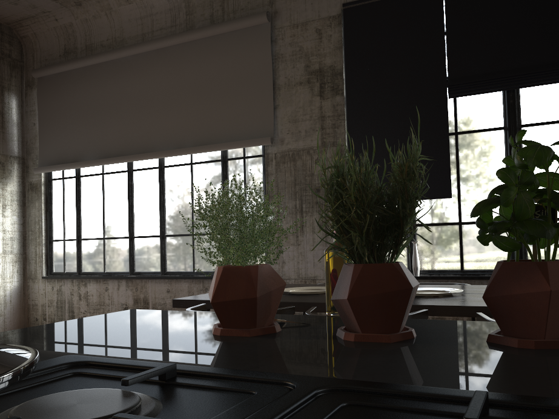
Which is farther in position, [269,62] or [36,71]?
[36,71]

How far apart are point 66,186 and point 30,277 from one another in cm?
169

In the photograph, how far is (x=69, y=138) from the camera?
28.8 feet

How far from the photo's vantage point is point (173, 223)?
26.1 ft

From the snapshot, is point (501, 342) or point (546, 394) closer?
point (546, 394)

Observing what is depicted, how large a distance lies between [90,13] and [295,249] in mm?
5088

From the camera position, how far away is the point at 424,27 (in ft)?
20.8

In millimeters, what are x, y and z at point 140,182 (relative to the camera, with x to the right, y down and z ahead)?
(-2144, -413, 8263)

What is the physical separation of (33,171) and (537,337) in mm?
9643

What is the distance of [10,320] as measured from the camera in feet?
28.9

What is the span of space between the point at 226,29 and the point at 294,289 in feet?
13.8

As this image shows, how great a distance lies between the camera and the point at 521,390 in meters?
0.53

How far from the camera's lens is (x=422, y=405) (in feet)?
1.57

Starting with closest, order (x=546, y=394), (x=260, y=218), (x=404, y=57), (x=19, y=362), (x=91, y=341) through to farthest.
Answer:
(x=19, y=362) < (x=546, y=394) < (x=91, y=341) < (x=260, y=218) < (x=404, y=57)

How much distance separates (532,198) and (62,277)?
29.2 ft

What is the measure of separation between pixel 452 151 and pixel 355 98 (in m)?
1.35

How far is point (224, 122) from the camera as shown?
7.46m

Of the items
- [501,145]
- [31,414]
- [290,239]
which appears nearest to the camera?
[31,414]

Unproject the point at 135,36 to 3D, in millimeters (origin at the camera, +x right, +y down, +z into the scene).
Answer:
(-2200, -2647, 8291)

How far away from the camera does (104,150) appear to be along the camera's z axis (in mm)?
8423

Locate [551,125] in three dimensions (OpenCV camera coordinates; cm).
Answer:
(291, -90, 579)

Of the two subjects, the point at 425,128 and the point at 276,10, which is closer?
the point at 425,128

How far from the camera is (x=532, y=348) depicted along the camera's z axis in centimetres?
73
